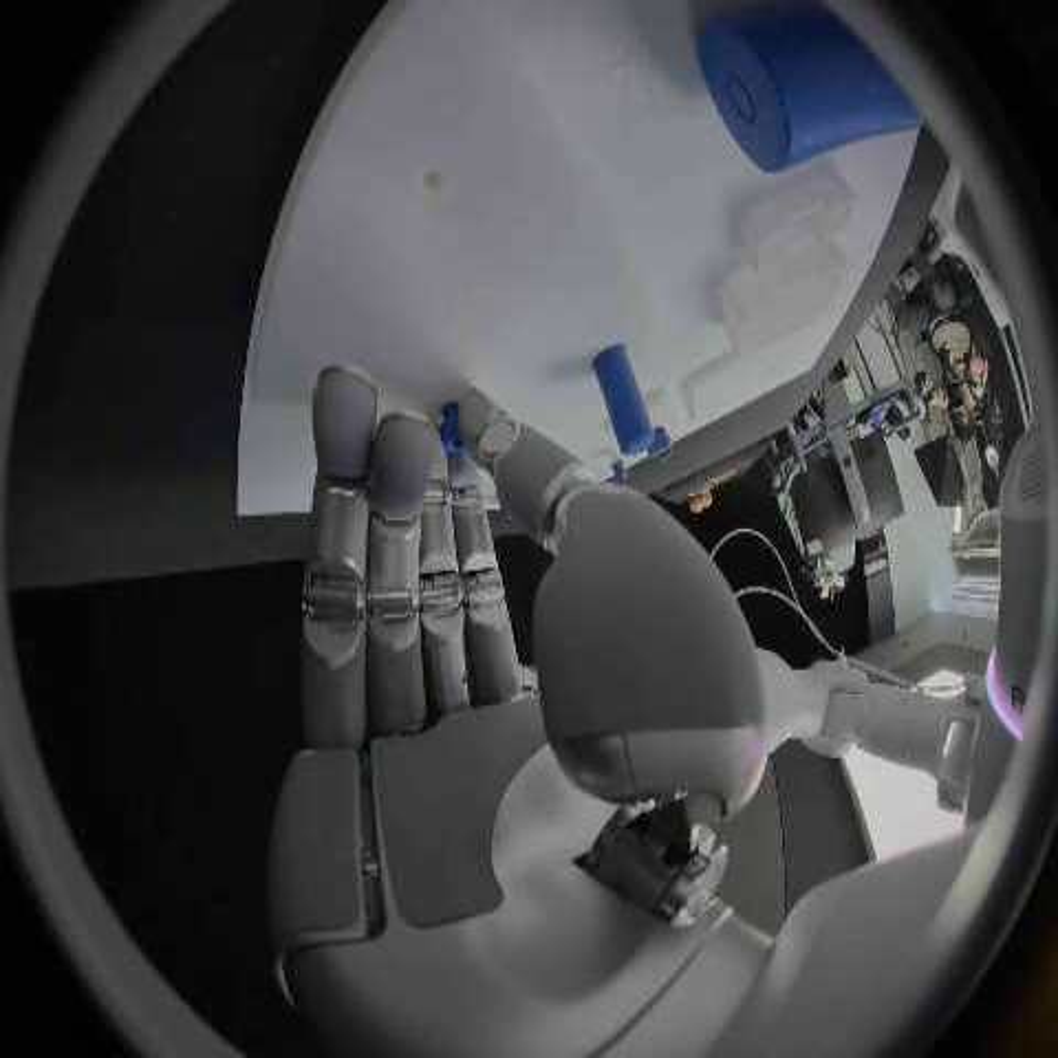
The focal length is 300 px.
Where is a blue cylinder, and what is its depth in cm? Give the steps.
Position in the image: (616, 375)
Edge pixels: (607, 350), (640, 450)
Size in the image = sqrt((640 - 607)^2 + (450 - 350)^2) = 105 px
Physical size: about 3.6 cm
Distance from the camera = focal length * physical size / size in the image = 300 * 3.6 / 105 = 10.3 cm
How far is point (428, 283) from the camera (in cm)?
7.8
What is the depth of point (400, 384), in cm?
11.3
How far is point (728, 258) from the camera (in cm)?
9.0
